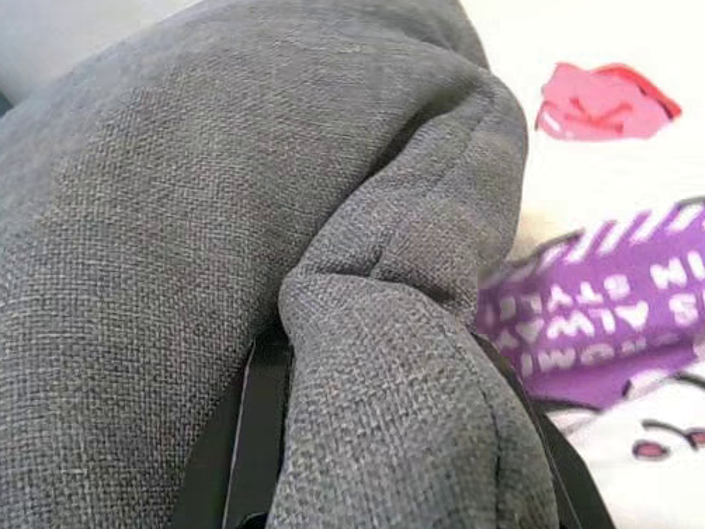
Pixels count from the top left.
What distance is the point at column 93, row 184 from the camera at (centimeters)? 9.1 cm
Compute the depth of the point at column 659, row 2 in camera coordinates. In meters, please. 0.334 m
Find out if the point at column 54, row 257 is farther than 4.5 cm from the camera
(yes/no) Yes
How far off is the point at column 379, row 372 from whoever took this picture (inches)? 2.6 in
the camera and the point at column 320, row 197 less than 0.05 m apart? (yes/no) No
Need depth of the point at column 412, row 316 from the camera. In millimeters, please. 73 mm
